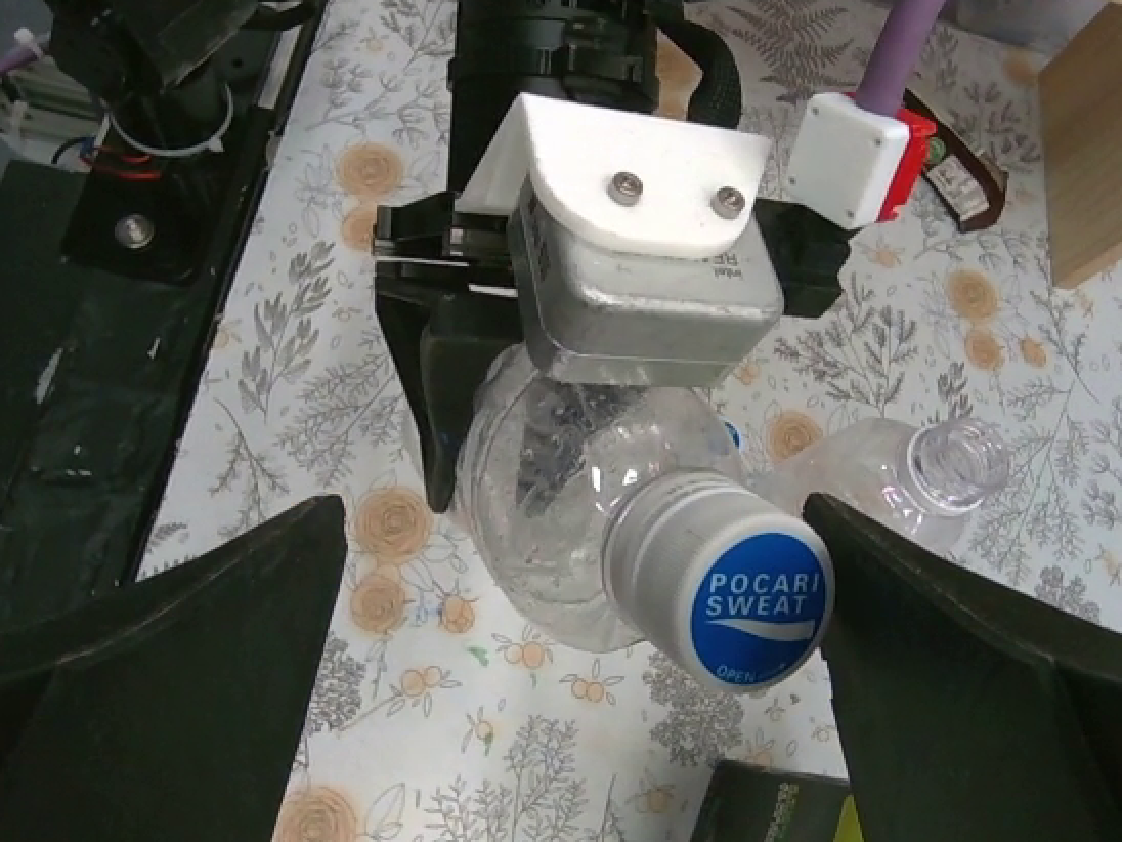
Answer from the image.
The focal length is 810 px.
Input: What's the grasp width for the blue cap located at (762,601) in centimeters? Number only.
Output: 2.8
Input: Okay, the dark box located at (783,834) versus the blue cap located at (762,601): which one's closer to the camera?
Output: blue cap
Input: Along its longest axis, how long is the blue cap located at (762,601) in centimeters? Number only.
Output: 4.0
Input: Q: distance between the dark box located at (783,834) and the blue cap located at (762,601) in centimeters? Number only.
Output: 24.4
